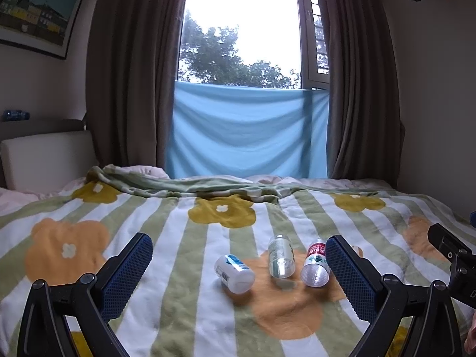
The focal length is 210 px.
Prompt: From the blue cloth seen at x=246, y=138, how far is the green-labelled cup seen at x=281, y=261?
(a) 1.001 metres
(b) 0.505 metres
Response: a

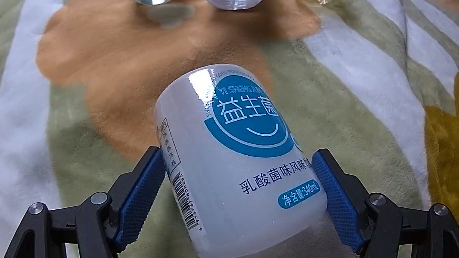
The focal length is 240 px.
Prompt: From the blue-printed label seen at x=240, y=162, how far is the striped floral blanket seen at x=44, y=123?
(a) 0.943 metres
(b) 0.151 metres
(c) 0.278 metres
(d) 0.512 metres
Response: b

